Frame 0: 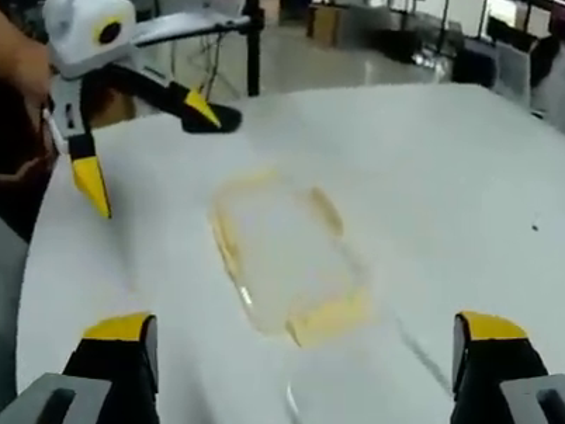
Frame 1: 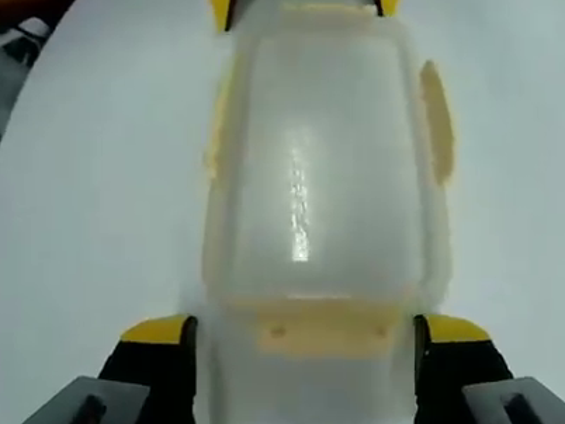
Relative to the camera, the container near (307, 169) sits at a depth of 14 cm.
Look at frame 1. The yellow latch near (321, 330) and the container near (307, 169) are 8 cm apart.
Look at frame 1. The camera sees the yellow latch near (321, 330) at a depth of 12 cm.
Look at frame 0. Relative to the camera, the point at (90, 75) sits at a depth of 21 cm.
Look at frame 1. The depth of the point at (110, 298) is 13 cm.
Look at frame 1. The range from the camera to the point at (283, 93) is 15 cm.
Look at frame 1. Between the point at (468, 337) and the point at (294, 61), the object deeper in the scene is the point at (294, 61).
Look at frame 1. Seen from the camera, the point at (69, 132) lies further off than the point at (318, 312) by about 4 cm.
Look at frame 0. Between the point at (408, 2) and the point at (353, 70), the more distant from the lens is the point at (408, 2).
